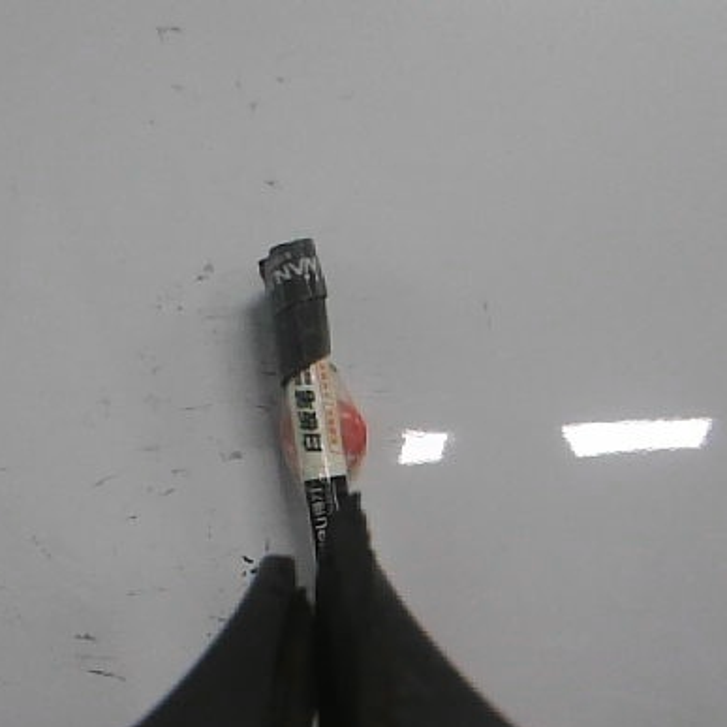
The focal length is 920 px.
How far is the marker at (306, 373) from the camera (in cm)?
30.8
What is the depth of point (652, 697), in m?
0.317
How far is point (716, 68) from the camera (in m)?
0.340
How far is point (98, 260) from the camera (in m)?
0.338
